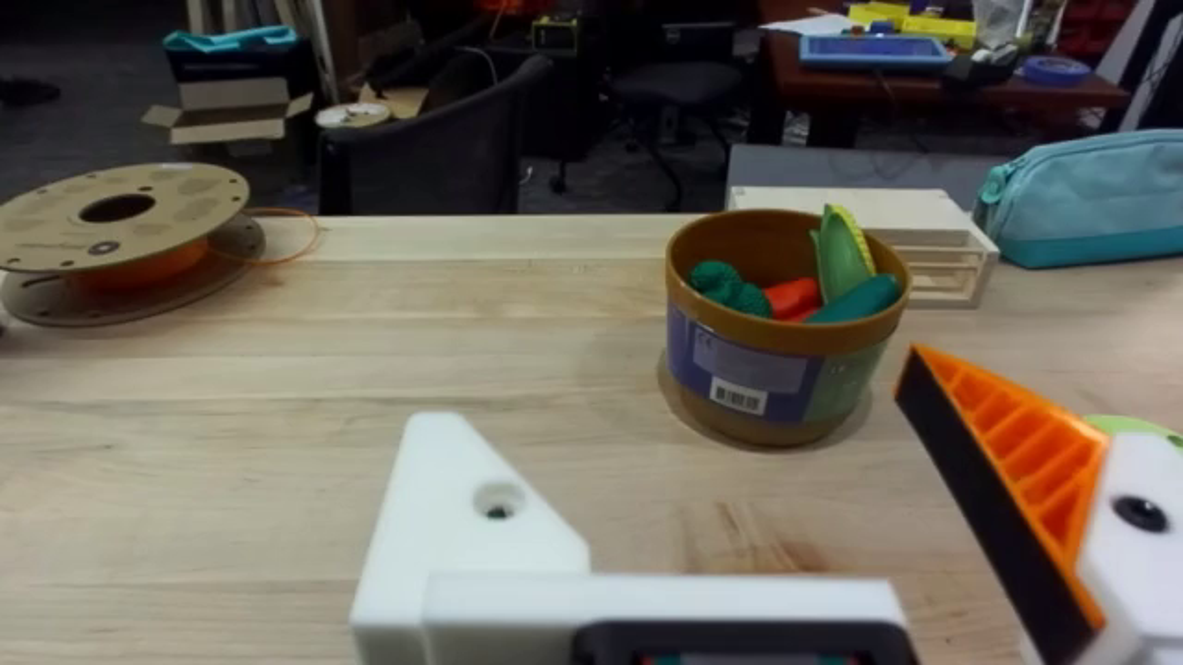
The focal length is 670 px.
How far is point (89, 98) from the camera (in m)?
3.616
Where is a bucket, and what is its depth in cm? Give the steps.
Pixel: (769, 375)
Opposite edges: (668, 327), (895, 327)
Apparent size = 895 − 668 = 227 px
Physical size ≈ 12.2 cm
Depth = focal length × physical size ÷ apparent size = 670 × 12.2 ÷ 227 = 36.0 cm
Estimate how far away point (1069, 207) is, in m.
0.559
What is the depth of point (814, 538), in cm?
35.3
